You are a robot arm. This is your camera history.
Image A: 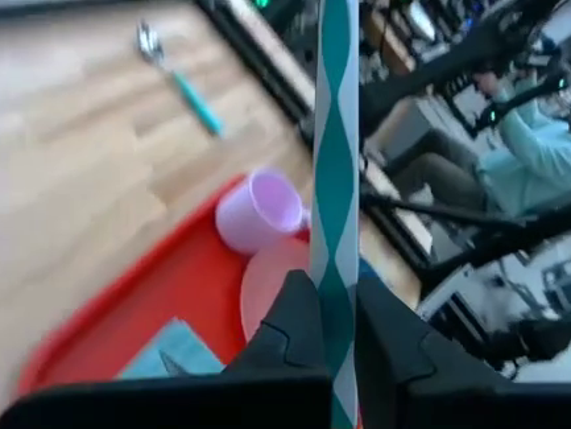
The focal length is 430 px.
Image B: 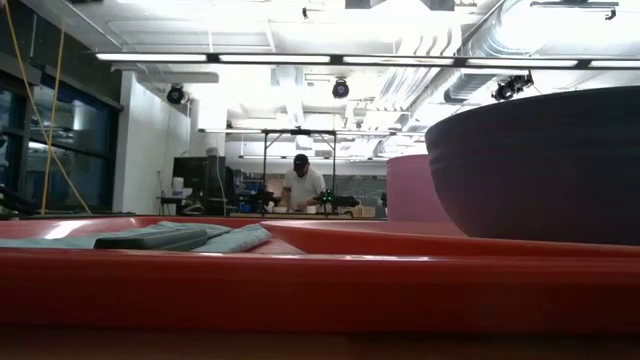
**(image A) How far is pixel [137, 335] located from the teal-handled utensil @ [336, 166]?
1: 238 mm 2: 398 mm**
2

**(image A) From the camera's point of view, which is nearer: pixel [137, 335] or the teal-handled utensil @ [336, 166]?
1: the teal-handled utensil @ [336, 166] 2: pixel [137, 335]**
1

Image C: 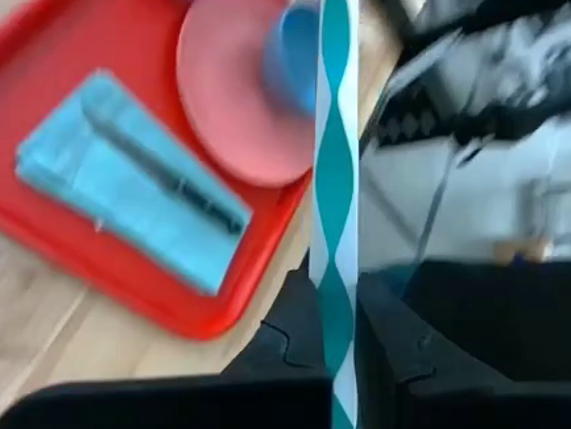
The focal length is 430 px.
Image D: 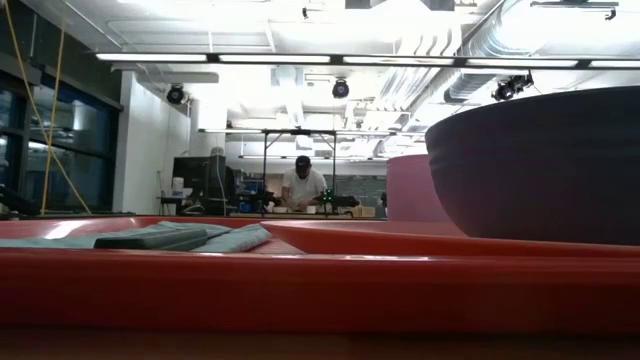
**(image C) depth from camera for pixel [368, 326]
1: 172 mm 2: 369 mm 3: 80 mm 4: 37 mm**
3

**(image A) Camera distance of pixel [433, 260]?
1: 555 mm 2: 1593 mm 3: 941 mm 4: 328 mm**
3

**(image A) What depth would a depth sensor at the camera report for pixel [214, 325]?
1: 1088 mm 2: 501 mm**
2

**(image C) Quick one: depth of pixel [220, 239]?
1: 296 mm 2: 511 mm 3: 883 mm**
2

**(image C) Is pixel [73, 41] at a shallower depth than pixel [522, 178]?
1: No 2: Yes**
2

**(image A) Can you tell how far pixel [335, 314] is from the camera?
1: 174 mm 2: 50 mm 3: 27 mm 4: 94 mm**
4

